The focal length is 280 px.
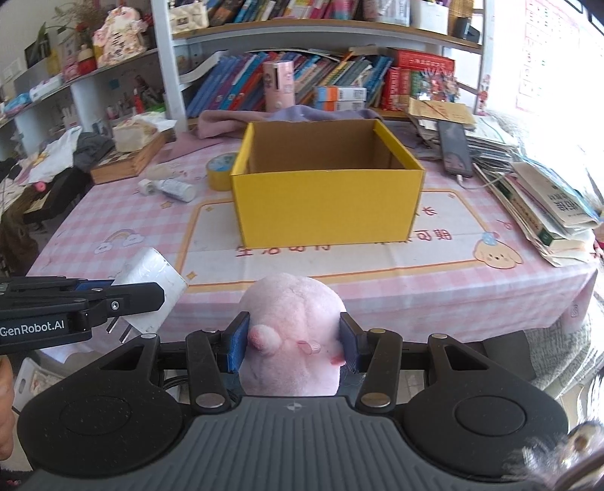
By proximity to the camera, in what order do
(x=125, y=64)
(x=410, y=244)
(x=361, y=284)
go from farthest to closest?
(x=125, y=64) > (x=410, y=244) > (x=361, y=284)

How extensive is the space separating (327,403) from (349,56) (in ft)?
2.917

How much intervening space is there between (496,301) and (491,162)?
406 mm

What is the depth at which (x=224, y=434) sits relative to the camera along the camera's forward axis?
46 mm

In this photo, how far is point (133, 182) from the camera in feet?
1.970

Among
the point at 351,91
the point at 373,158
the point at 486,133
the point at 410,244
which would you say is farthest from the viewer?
the point at 351,91

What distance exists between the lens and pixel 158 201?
0.521 m

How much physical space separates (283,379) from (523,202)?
0.586 meters

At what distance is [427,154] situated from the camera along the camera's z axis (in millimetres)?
610

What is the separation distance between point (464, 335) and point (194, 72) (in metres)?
0.935

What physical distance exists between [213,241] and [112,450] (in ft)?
1.312

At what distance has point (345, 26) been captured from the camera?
60.7 centimetres

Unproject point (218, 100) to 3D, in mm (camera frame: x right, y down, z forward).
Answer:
(-231, -479, 783)

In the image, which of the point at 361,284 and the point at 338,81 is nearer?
the point at 361,284

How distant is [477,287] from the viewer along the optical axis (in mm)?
334

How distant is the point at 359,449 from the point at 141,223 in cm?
52.6

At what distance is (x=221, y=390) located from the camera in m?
0.060

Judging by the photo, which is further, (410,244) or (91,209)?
(91,209)

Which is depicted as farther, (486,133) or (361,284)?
(486,133)

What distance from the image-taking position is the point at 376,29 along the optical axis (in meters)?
0.613

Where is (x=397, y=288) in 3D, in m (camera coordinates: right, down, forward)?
(0.135, 0.047, 0.342)

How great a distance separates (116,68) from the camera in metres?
0.814

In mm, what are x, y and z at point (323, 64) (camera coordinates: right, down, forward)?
(95, -565, 715)
